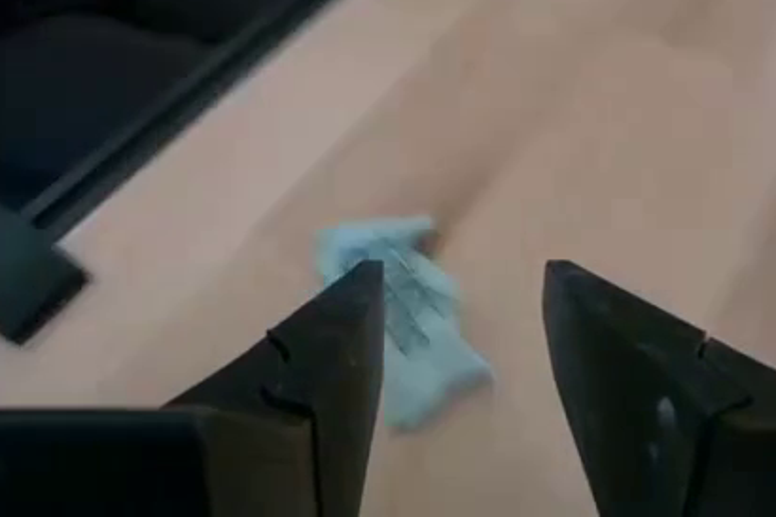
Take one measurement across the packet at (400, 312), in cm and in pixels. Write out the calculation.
Real size: about 5.4 cm
Opposite edges: (363, 223), (441, 410)
Apparent size = sqrt((441 - 363)^2 + (410 - 223)^2) = 203 px
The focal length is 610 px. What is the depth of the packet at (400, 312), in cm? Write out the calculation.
Depth = focal length * real size / apparent size = 610 * 5.4 / 203 = 16.2 cm
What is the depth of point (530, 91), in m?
0.20
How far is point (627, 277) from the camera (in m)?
0.16
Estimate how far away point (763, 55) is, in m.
0.20
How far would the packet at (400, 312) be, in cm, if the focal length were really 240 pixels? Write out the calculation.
Depth = focal length * real size / apparent size = 240 * 5.4 / 203 = 6.4 cm
